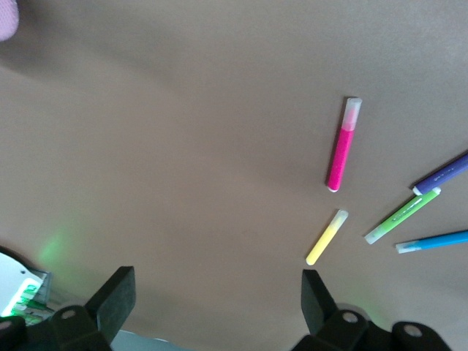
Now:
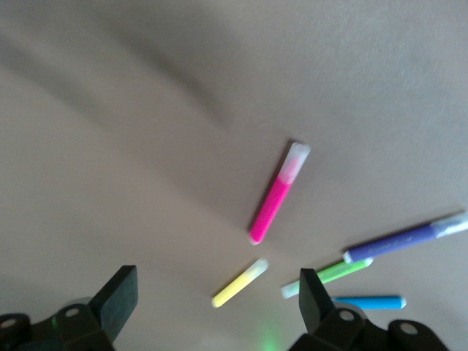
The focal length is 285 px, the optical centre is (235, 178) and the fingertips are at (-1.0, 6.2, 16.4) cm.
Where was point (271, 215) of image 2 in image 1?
[342, 162]
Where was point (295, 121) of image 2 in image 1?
[346, 81]
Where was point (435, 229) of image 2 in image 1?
out of view
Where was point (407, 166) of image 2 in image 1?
[446, 95]
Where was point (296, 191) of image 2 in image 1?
[358, 138]
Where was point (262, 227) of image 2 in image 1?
[337, 174]
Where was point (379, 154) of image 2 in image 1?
[418, 91]
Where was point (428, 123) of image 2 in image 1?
[451, 55]
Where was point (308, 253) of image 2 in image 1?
[381, 194]
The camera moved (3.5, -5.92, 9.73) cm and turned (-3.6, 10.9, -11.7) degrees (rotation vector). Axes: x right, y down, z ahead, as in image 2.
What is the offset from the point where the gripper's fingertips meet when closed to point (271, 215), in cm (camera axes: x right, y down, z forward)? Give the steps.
Match in image 1: (342, 162)
Lens distortion: small
With the camera's turn undone = (342, 162) rotated by (3.6, -10.9, 11.7) degrees = (287, 161)
Disparity in y = 161 - 215 = -54 px
Pixels from centre = 161 - 178 = -17 px
Depth = (focal length · move down - pixels from centre · move ahead) / disparity = (285 · (-5.92) - (-17) · 9.73) / (-54) = (-1687.2 - (-165.41)) / (-54) = -1521.79 / (-54) = 28.2 cm
Right of the camera = (x - centre x) · depth / focal length = (271 - 235) · 28.2 / 285 = 3.6 cm
Down from the camera = (y - centre y) · depth / focal length = (215 - 178) · 28.2 / 285 = 3.7 cm
From the fingertips = (right, down, depth) - fingertips = (3.6, 3.7, 28.2) - (-1.0, 6.2, 16.4) = (4.6, -2.5, 11.8) cm
Between the fingers? no
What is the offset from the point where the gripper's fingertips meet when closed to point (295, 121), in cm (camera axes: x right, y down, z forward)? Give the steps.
Match in image 1: (346, 81)
Lens distortion: small
With the camera's turn undone = (346, 81) rotated by (3.6, -10.9, 11.7) degrees = (307, 86)
Disparity in y = 86 - 121 = -35 px
Pixels from centre = 86 - 178 = -92 px
Depth = (focal length · move down - pixels from centre · move ahead) / disparity = (285 · (-5.92) - (-92) · 9.73) / (-35) = (-1687.2 - (-895.16)) / (-35) = -792.04 / (-35) = 22.6 cm
Right of the camera = (x - centre x) · depth / focal length = (295 - 235) · 22.6 / 285 = 4.8 cm
Down from the camera = (y - centre y) · depth / focal length = (121 - 178) · 22.6 / 285 = -4.5 cm
From the fingertips = (right, down, depth) - fingertips = (4.8, -4.5, 22.6) - (-1.0, 6.2, 16.4) = (5.8, -10.7, 6.2) cm
Between the fingers? no
